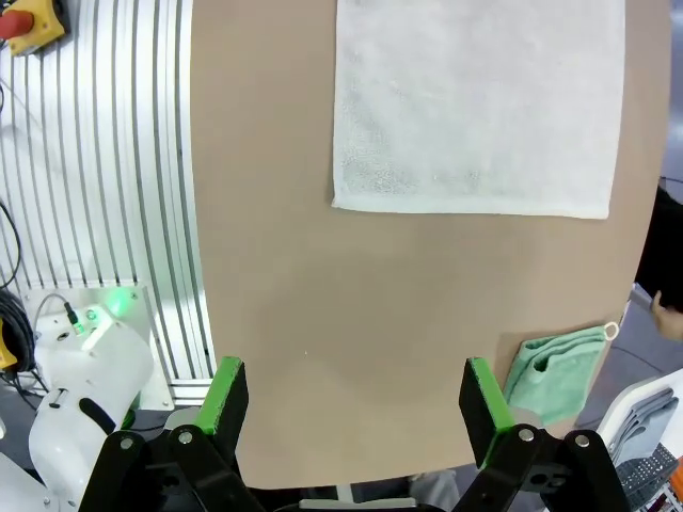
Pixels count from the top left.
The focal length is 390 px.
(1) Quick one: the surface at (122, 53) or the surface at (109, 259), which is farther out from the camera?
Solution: The surface at (109, 259).
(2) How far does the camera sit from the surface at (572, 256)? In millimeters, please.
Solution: Approx. 434 millimetres.
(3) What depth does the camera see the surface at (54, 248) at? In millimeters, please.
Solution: Approx. 465 millimetres.
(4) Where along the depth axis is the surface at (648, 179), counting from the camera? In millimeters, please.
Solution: Approx. 408 millimetres.
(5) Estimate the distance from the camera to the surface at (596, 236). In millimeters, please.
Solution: Approx. 428 millimetres.
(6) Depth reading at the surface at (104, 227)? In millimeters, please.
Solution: Approx. 468 millimetres.
